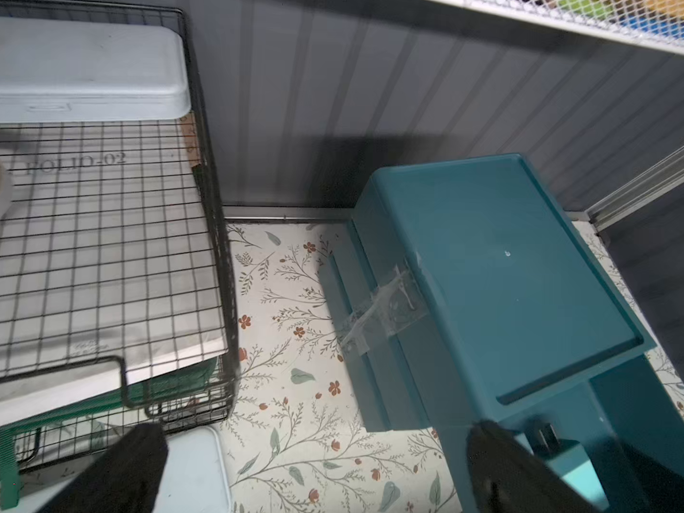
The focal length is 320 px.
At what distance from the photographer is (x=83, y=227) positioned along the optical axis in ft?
0.678

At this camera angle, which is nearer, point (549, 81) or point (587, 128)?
point (549, 81)

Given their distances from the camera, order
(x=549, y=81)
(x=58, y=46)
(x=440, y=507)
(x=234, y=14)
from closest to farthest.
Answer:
(x=58, y=46), (x=234, y=14), (x=440, y=507), (x=549, y=81)

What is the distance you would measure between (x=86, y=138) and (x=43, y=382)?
173 mm

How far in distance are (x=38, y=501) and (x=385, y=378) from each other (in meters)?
0.337

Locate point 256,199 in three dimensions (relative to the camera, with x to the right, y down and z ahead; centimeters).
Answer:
(-14.3, -8.7, 51.6)

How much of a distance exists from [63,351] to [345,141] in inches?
15.10

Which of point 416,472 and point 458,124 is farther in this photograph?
point 458,124

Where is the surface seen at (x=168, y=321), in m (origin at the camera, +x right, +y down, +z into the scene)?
(-0.112, 0.039, 0.197)

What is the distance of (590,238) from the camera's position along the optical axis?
0.690 metres

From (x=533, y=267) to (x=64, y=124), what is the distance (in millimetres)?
404

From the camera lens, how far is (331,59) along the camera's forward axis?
1.148ft

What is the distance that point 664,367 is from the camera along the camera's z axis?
1.959ft

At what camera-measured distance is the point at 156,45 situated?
262mm

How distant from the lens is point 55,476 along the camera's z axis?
293 millimetres

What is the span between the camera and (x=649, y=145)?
59.6 centimetres

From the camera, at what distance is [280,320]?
0.433 m

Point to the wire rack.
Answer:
(75, 266)
